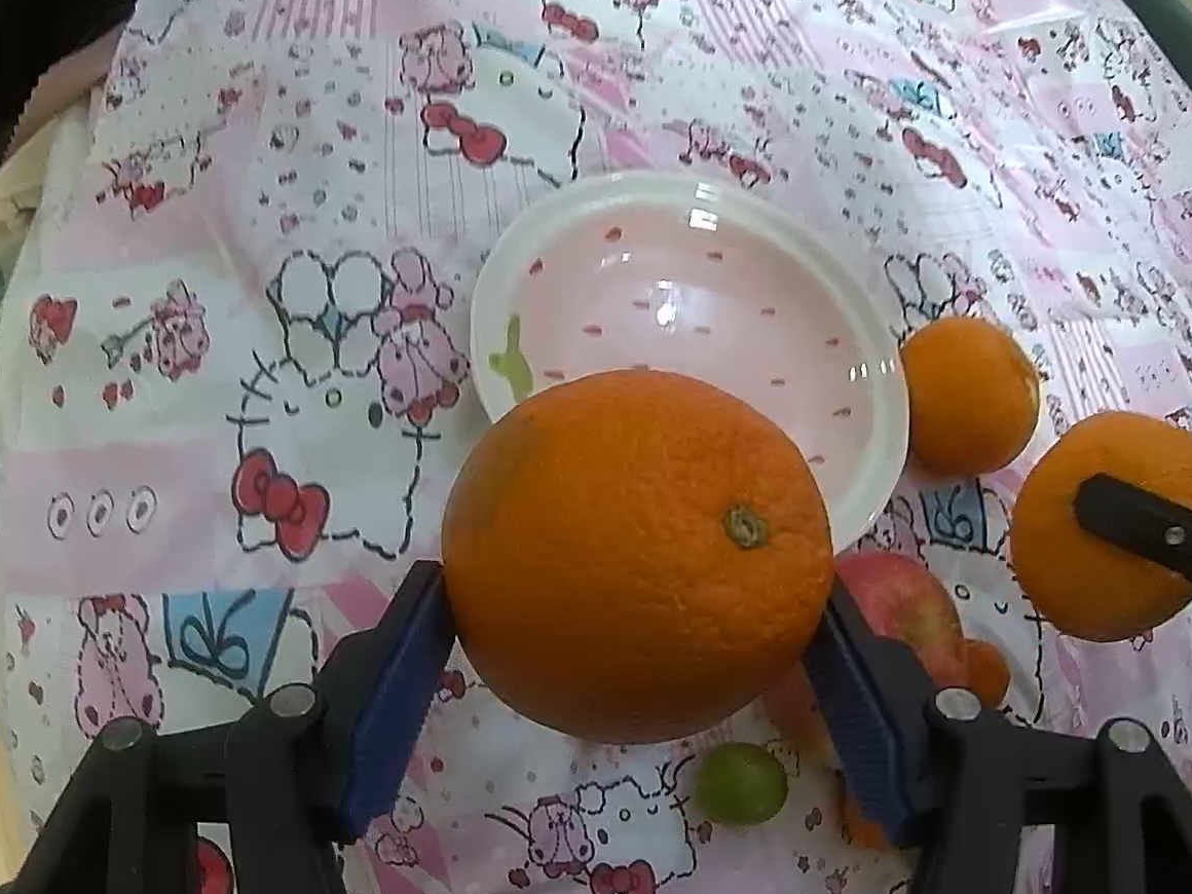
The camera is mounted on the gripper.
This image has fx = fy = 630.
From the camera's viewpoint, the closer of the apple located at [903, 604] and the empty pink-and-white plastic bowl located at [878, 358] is the apple.
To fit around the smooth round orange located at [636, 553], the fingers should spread 0.061 m.
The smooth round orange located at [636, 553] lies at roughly 0.083 m from the camera.
